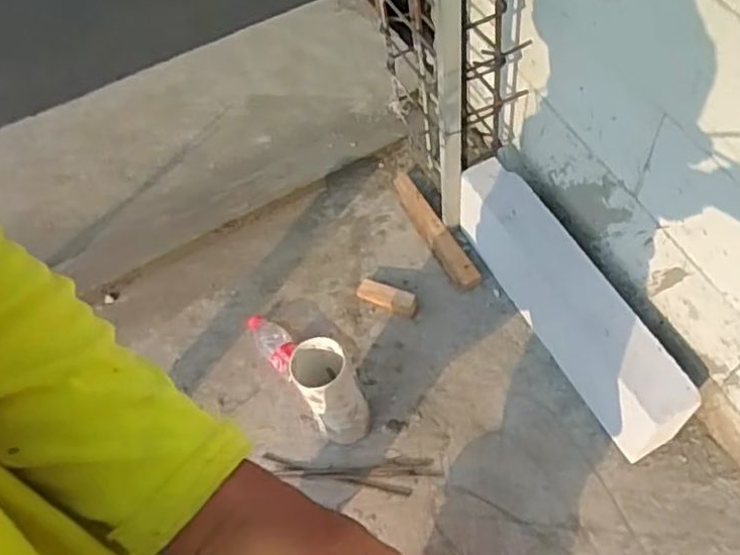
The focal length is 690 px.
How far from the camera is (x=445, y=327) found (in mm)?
1433

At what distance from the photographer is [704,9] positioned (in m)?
0.760

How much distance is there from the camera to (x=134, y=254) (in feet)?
5.296

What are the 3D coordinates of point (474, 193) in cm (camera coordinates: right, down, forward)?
(21.5, -17.2, 137.4)

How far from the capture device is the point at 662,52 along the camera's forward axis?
872 millimetres

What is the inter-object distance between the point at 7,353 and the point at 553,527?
1099mm

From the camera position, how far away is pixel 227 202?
1.660m

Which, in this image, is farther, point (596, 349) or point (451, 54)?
point (596, 349)

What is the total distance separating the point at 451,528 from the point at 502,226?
0.575m

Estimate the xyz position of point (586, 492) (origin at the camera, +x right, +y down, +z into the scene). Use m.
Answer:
(0.392, 0.388, 1.236)

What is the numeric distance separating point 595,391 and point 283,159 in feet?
2.985

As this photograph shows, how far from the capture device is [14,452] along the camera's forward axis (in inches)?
12.97

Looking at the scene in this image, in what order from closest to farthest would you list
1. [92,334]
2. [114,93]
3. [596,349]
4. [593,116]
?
[92,334] < [593,116] < [596,349] < [114,93]

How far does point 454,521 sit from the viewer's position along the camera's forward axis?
1251 mm

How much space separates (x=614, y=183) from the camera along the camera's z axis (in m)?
1.143

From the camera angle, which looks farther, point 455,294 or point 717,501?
point 455,294

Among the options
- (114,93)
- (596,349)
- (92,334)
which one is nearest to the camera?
(92,334)

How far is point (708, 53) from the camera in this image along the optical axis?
79.1 centimetres

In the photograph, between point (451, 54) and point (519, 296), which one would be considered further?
point (519, 296)

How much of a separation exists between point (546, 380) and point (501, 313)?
171 mm

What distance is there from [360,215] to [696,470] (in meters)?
0.887

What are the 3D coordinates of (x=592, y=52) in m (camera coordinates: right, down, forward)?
(0.347, -0.351, 1.027)

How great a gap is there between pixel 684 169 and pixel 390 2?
77.0 centimetres
